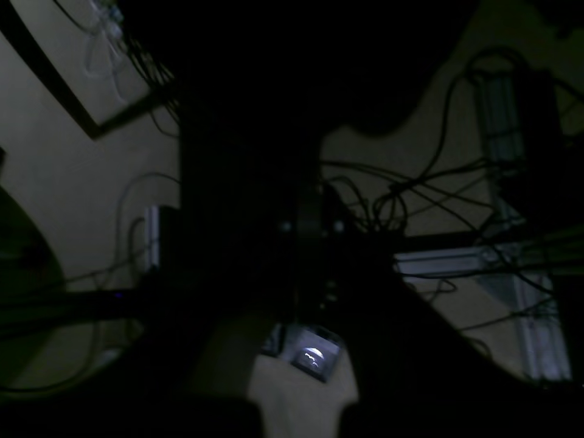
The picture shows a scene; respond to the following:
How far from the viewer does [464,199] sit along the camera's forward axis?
260mm

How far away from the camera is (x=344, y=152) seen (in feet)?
0.959

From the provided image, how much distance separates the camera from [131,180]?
0.355 meters

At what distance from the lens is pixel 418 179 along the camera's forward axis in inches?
10.67

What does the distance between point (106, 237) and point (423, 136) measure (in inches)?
12.92

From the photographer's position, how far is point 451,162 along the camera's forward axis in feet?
0.868

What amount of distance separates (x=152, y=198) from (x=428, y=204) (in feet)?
0.875

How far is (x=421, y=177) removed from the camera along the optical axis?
0.271m

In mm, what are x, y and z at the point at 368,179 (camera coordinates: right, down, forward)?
(67, -34, 284)

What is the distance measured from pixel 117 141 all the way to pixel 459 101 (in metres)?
0.340

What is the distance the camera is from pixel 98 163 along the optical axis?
0.369m

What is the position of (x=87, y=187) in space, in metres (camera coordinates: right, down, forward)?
(-0.222, -0.034, 0.370)

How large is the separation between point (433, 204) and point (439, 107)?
80 mm

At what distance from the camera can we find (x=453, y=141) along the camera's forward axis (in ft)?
0.868

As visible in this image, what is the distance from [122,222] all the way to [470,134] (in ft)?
1.119

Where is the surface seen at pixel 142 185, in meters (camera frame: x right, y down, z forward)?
(-0.155, -0.034, 0.350)

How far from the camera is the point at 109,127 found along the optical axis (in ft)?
1.211

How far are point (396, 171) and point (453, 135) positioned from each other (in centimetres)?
5.3
